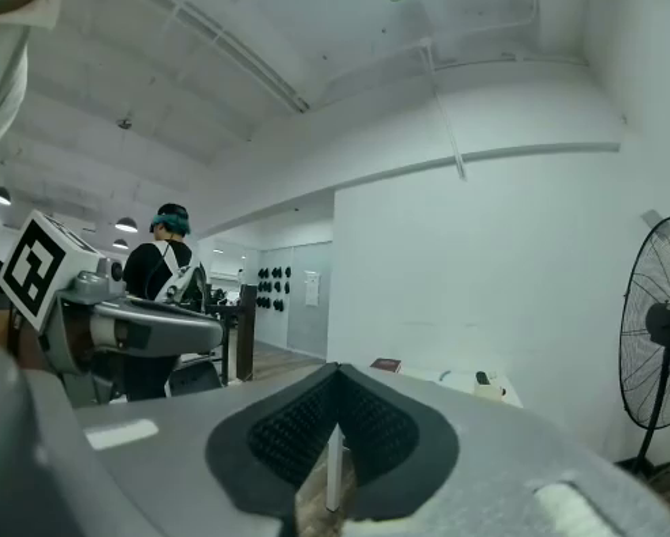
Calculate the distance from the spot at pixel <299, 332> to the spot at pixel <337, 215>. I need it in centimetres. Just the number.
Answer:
303
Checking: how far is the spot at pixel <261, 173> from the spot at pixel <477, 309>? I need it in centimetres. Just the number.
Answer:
254
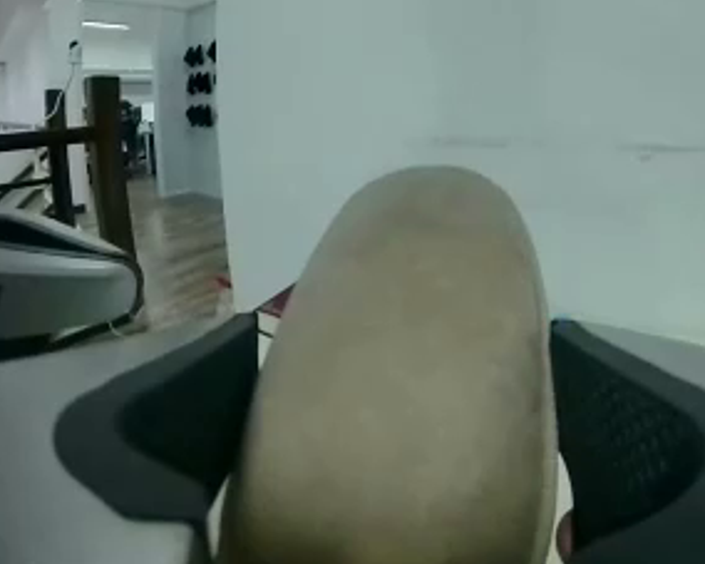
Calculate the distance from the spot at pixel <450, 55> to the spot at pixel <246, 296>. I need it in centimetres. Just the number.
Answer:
83
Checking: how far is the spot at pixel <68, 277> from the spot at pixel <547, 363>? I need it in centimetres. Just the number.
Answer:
17
